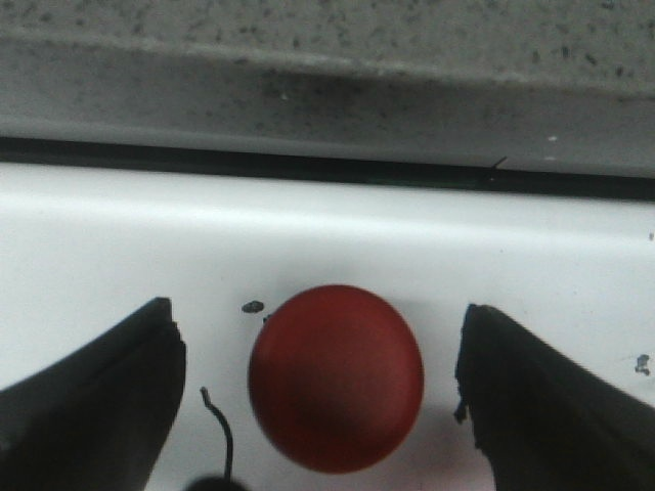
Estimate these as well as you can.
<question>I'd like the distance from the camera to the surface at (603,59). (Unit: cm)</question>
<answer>around 11.1cm</answer>
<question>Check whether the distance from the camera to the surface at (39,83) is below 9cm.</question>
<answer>no</answer>
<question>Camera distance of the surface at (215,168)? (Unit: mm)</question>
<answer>around 197mm</answer>
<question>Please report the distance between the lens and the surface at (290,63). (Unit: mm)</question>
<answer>around 106mm</answer>
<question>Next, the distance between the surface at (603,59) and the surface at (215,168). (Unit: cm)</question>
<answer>around 13.6cm</answer>
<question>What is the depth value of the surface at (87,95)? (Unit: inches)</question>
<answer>around 4.9in</answer>
